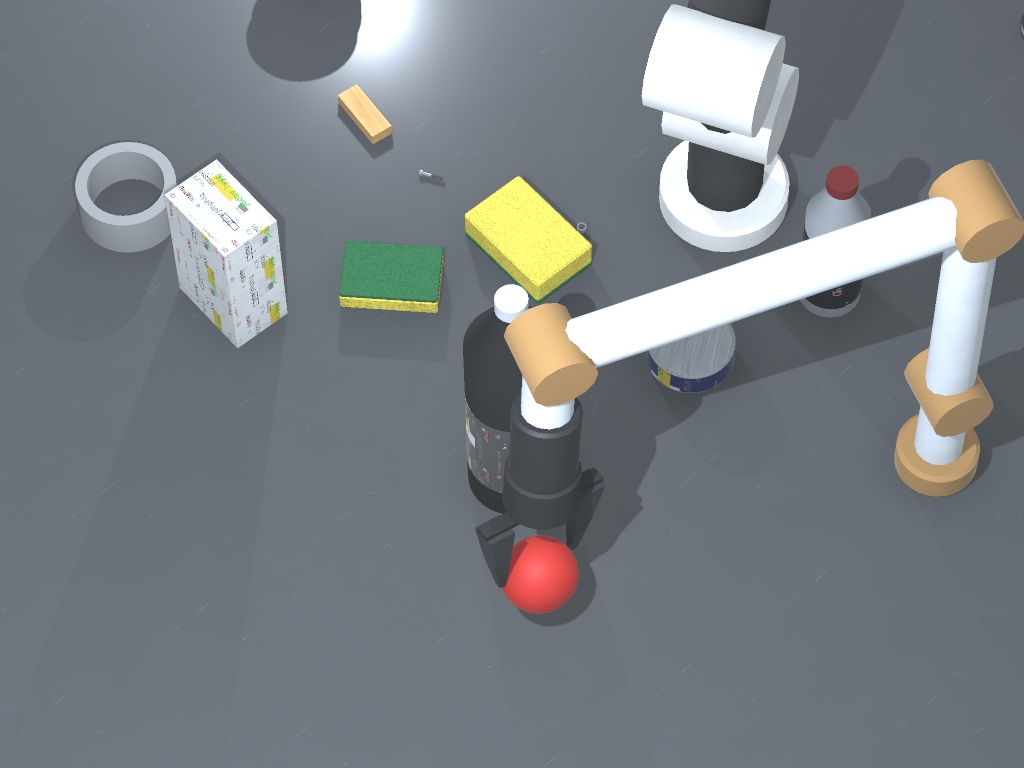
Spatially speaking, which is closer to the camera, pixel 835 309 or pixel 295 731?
pixel 295 731

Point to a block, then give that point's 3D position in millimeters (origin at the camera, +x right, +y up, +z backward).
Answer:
[364, 114], at (-148, 270, -3627)

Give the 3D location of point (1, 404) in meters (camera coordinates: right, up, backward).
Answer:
(-0.490, -0.020, -3.472)

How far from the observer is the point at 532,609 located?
3.265 metres

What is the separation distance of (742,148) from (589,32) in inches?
13.49

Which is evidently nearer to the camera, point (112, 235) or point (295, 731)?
point (295, 731)

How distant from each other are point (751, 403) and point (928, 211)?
470 millimetres

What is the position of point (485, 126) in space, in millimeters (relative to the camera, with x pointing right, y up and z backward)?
(-27, 259, -3634)

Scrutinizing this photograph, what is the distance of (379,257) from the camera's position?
3525 millimetres

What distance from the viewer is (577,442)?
313.0 centimetres

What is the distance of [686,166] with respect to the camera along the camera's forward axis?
3565 mm

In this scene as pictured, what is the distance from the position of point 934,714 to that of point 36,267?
0.983m

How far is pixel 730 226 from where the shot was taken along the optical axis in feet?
11.574

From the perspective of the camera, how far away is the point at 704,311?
304.4cm

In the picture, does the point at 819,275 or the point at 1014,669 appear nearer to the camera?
the point at 819,275

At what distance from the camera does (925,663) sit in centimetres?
332.0

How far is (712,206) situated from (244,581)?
0.593 meters

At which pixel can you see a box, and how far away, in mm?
(227, 253), 3363 mm

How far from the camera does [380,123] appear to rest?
3.622 m
